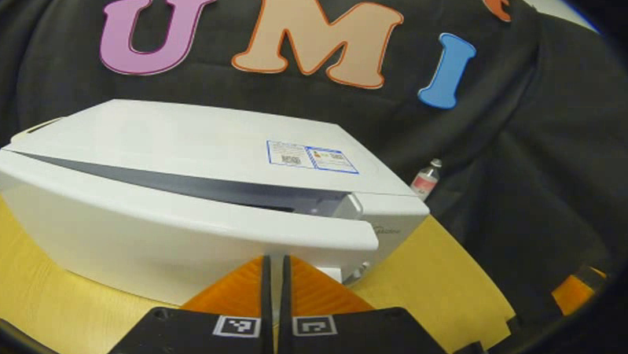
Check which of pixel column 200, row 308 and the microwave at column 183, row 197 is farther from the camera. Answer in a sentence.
Of pixel column 200, row 308 and the microwave at column 183, row 197, the one farther from the camera is the microwave at column 183, row 197.
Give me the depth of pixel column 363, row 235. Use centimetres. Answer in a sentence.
From where the picture was taken, pixel column 363, row 235 is about 16 cm away.
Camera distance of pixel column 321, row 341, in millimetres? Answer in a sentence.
Relative to the camera, pixel column 321, row 341 sits at a depth of 65 mm.
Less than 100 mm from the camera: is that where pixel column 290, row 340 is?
yes
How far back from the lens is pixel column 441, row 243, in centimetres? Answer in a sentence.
The camera sees pixel column 441, row 243 at a depth of 55 cm.
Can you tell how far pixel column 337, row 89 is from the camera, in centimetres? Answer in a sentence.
Pixel column 337, row 89 lies at roughly 53 cm from the camera.
